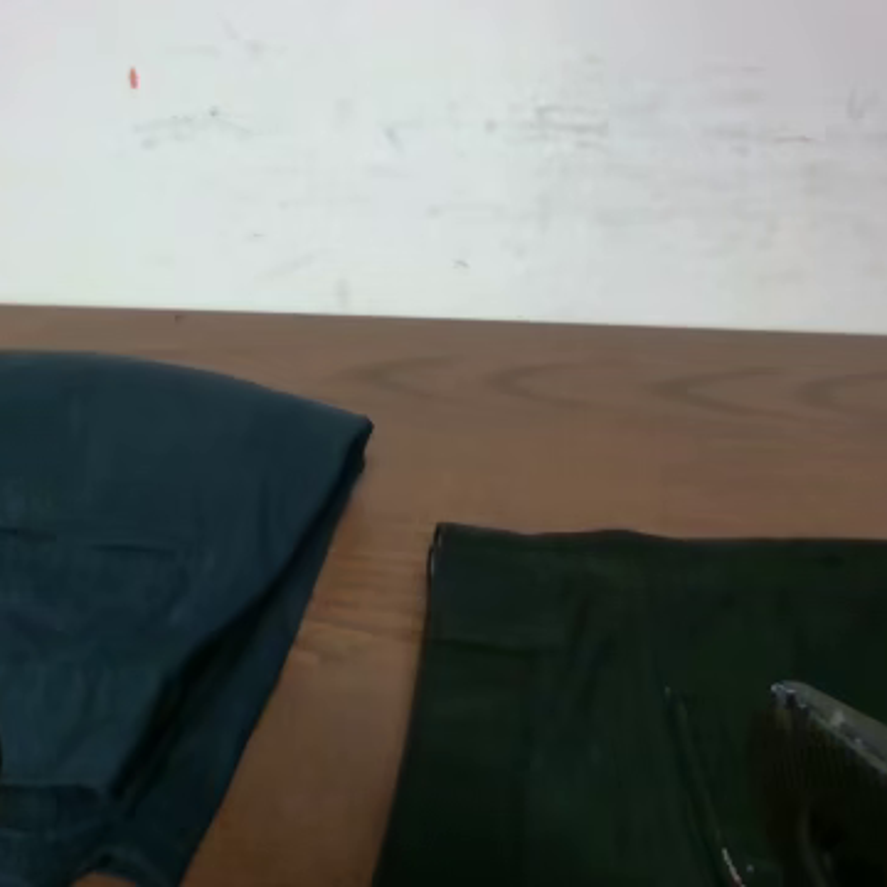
Looking at the gripper, is the dark cloth at (614, 639) off to its left or its right? -> right
How far would the fingers have to move in a straight line to touch the navy garment at (18, 526)? -> 26.3cm
How far does the hand need to go straight ahead to be even with the dark cloth at (614, 639)? -> 18.1cm
